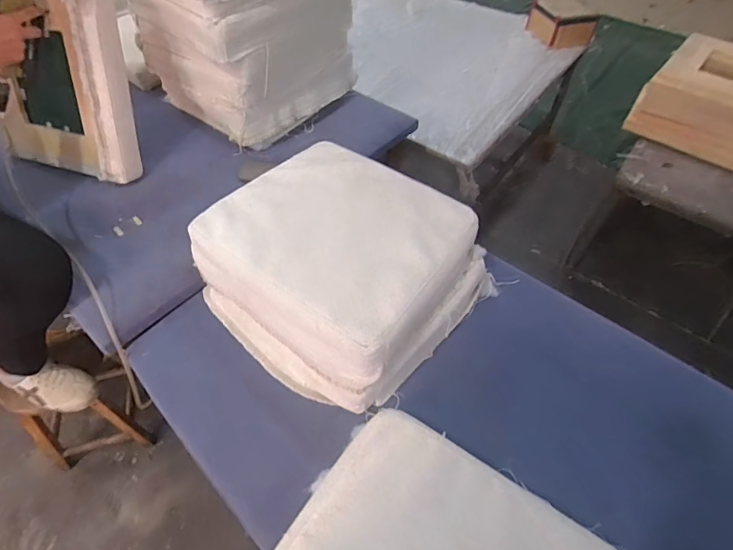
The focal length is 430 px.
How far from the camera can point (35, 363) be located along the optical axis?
3.174ft

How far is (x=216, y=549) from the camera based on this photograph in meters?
1.23

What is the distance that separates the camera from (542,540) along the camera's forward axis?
599 mm

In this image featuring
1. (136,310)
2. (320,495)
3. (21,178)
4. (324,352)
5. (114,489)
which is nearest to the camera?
(320,495)

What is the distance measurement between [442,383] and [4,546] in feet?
4.37

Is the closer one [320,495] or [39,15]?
[320,495]

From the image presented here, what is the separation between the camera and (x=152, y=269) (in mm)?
911

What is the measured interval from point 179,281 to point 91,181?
0.43 meters

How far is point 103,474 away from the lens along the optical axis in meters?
1.29

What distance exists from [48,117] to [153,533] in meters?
1.20

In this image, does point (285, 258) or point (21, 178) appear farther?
point (21, 178)

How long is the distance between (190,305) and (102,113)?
515 mm

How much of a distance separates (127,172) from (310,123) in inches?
20.71

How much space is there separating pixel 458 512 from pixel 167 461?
1089 millimetres

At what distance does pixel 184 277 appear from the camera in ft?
3.01

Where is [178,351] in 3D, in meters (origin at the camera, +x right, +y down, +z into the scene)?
(-0.367, 0.148, 0.812)

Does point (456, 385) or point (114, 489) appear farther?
point (114, 489)

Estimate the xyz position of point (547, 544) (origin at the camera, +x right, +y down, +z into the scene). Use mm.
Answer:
(239, 358, 599)

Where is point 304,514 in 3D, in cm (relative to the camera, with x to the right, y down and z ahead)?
(-9.0, 34.2, 61.7)

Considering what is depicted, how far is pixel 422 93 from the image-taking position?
5.205ft

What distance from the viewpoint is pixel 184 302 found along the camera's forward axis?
898 mm

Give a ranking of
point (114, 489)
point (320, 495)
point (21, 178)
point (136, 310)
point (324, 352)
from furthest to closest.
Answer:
point (114, 489) → point (21, 178) → point (136, 310) → point (324, 352) → point (320, 495)

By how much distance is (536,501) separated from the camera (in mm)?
632
